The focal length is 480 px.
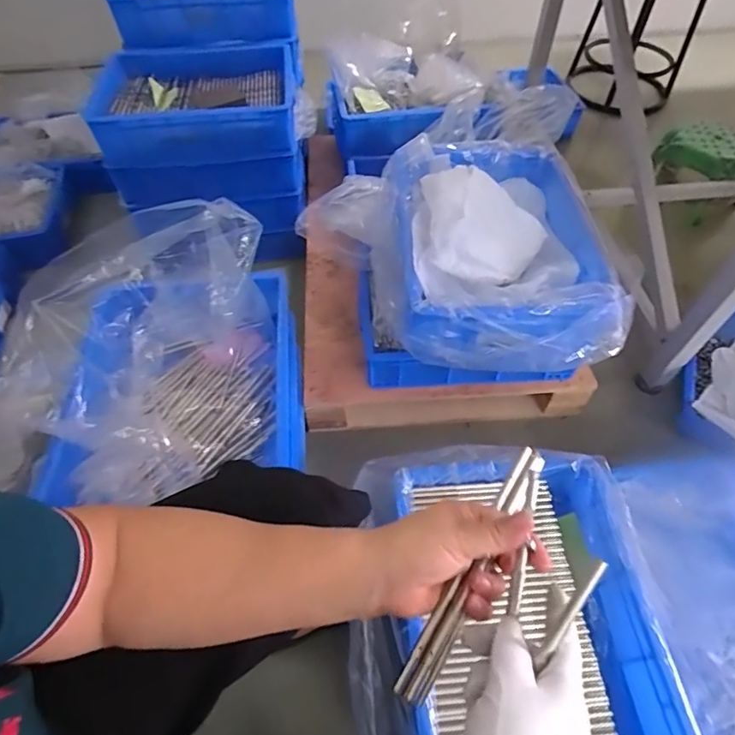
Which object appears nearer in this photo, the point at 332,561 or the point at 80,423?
the point at 332,561

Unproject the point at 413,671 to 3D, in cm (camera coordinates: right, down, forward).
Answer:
(3.3, 21.0, 35.6)

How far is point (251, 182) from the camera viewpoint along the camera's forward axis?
1.06 meters

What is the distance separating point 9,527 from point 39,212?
1.23 meters

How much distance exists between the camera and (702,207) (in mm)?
1303

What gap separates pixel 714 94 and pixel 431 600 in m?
2.04

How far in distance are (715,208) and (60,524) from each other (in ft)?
5.28

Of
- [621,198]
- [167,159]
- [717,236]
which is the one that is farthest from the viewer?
[717,236]

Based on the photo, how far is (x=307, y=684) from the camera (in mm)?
803

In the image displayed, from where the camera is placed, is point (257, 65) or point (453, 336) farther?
point (257, 65)

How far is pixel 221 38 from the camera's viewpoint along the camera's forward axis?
1057 mm

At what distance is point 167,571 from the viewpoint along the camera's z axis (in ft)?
1.13

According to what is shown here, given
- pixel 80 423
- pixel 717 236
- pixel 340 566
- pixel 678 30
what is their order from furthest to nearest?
pixel 678 30, pixel 717 236, pixel 80 423, pixel 340 566

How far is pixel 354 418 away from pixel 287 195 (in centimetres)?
53.9

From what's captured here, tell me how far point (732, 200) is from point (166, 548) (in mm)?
1631

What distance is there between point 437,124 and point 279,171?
0.38 meters

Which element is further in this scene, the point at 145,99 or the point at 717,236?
the point at 717,236

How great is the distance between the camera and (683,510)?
0.79 metres

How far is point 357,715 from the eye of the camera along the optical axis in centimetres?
61.9

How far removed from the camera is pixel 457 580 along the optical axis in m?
0.38

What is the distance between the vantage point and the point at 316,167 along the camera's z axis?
135.8 cm

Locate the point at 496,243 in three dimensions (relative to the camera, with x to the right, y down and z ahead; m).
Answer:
(0.221, -0.215, 0.809)

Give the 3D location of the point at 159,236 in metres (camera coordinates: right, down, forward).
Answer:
(-0.284, -0.182, 0.655)
